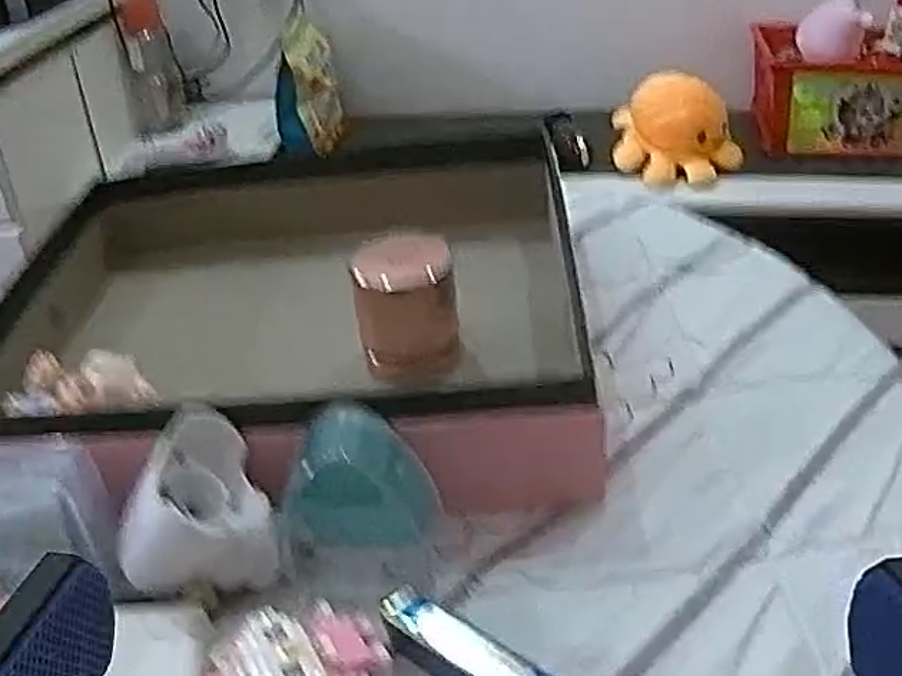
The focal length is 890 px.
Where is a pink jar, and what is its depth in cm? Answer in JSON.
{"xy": [407, 310], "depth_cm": 37.5}
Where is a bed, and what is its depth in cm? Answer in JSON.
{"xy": [779, 424], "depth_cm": 34.9}
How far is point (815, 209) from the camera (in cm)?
117.4
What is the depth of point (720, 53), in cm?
144.2
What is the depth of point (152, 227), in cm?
51.7
